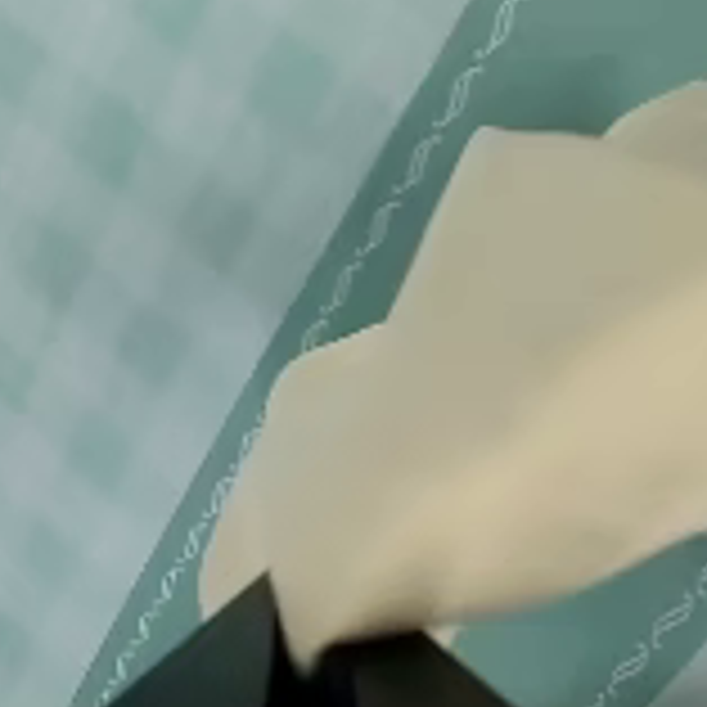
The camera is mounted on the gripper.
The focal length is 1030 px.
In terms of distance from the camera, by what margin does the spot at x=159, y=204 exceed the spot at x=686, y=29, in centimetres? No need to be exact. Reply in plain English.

Close to 11 cm.

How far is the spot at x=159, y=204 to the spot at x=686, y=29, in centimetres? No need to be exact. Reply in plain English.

It's about 28 cm.

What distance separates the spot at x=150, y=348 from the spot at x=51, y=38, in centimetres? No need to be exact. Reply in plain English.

Straight line: 18 cm.

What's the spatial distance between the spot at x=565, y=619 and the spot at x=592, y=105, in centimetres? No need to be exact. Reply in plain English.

Just about 25 cm.

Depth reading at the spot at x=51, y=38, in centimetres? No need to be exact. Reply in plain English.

The depth is 57 cm.

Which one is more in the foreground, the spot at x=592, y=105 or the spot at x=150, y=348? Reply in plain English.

The spot at x=592, y=105 is closer to the camera.

